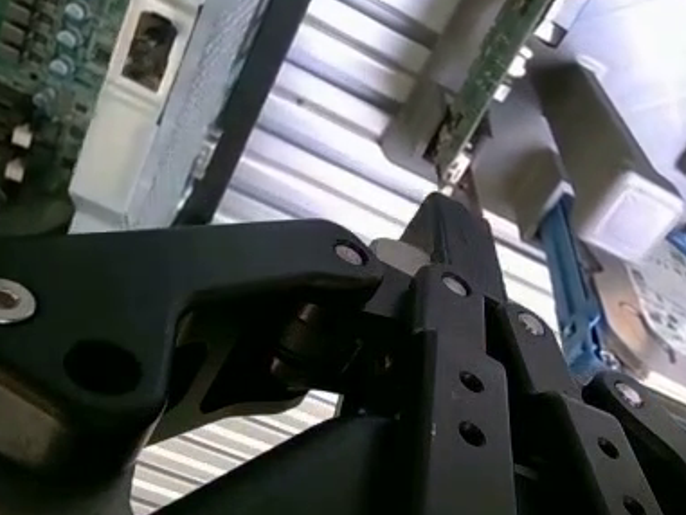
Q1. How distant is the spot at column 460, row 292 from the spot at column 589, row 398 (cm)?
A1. It comes to 2.7 centimeters.

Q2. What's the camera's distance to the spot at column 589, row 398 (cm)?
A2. 11.3 centimeters from the camera.

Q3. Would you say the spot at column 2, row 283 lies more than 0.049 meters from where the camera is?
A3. yes

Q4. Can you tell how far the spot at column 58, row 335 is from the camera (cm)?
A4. Looks like 7.3 centimeters.

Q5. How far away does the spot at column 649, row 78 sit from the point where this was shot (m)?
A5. About 0.335 meters.

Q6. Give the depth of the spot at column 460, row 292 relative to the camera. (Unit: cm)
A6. The spot at column 460, row 292 sits about 11.6 centimeters away.

